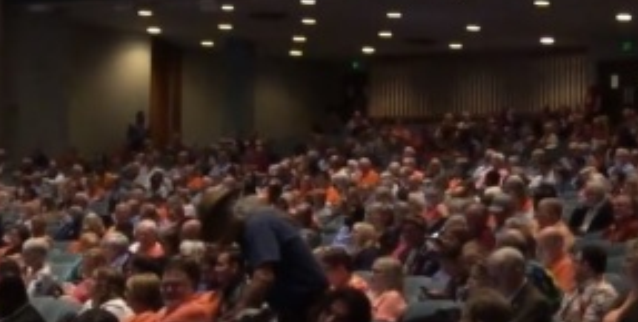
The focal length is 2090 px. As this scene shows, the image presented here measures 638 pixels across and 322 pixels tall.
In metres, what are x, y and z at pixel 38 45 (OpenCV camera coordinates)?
(-3.80, -1.57, 28.41)

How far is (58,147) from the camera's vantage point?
93.9 ft

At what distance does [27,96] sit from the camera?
28381mm

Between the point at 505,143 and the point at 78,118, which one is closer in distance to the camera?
the point at 505,143

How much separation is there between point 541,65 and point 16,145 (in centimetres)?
777

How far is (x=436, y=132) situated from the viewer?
24.8 m

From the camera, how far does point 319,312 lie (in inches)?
281

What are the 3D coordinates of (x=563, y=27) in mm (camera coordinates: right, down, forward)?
(3254, -1775, 27749)

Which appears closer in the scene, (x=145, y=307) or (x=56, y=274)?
(x=145, y=307)

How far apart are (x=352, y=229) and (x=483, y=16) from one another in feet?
42.3

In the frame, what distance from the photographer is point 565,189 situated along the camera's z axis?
17749 mm

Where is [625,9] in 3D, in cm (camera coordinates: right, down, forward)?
(368, -181, 2501)

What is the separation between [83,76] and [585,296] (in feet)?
66.3

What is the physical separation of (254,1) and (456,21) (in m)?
3.21

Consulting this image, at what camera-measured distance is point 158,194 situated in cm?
2067

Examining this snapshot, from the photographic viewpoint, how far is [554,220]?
1150 centimetres

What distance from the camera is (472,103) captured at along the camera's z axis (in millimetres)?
31647

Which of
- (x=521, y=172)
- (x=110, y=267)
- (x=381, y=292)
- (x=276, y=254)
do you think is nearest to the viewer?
(x=276, y=254)

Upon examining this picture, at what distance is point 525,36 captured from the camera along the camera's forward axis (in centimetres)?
2904

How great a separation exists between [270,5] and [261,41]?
14.8 ft

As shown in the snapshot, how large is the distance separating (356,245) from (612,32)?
1525 cm

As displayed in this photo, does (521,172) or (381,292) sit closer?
(381,292)

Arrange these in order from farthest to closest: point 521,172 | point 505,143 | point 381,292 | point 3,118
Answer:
1. point 3,118
2. point 505,143
3. point 521,172
4. point 381,292
